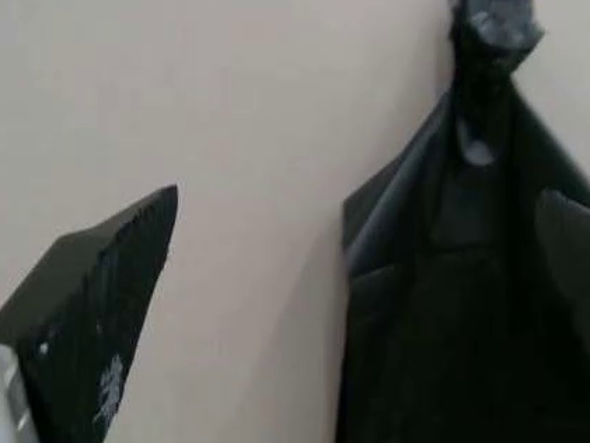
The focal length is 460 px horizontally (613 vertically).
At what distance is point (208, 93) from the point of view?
369 mm

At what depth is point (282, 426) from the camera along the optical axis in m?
0.407

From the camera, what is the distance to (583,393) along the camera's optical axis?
426mm

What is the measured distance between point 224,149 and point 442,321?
217 mm

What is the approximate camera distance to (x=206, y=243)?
0.380 metres

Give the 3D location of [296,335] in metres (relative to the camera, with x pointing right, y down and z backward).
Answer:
(0.002, 0.075, -0.403)

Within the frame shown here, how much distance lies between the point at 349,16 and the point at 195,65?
0.132m

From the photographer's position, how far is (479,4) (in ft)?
1.230

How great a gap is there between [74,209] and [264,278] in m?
0.153

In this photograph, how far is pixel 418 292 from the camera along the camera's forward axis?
0.385m

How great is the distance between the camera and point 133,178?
1.196ft

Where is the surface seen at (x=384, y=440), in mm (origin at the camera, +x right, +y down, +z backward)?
(77, 140, -389)

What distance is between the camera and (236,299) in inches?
15.30

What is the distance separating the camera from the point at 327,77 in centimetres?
38.5

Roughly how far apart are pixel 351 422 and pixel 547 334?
0.648 ft

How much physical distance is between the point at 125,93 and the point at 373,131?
204mm

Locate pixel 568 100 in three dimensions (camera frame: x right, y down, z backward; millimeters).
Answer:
(265, -88, -425)

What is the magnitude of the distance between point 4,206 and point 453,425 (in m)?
0.393
